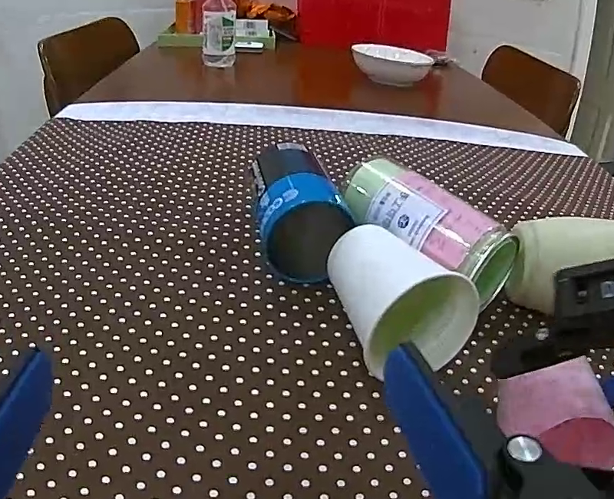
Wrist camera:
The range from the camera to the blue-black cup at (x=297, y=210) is 310 millimeters.
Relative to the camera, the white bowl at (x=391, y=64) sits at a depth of 831 millimeters.
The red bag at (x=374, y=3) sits 1116 millimeters from the camera.
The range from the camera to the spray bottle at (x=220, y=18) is 831 millimeters.
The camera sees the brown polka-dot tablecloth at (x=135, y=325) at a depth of 283 millimeters.
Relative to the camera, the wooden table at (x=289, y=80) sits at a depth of 820 millimeters.
